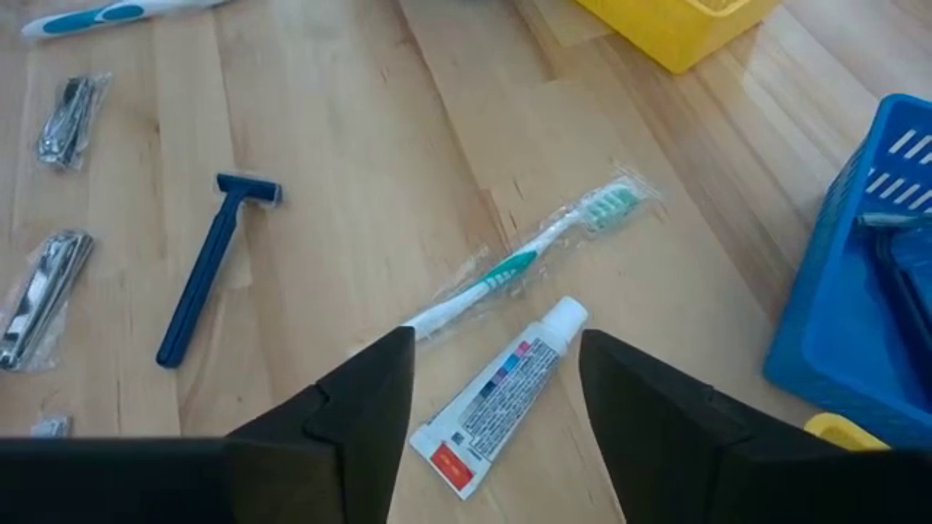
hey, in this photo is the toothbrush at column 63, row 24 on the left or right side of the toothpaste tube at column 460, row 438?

left

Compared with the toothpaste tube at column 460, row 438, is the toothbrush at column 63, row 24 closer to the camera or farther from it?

farther

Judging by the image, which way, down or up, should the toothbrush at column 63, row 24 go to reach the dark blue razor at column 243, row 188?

down

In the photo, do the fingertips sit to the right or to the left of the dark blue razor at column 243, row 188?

right

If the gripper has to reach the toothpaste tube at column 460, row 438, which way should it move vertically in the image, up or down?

down

